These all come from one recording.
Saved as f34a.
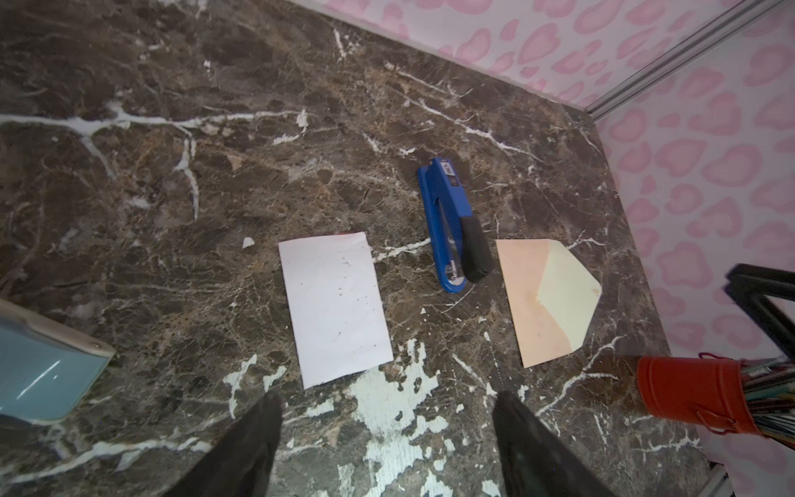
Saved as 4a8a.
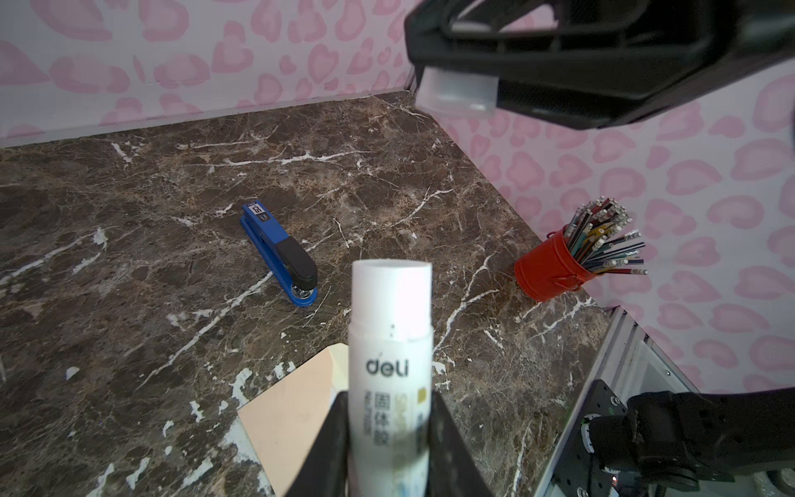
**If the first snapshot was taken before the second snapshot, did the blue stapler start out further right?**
Yes.

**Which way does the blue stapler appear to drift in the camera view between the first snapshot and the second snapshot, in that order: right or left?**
Left.

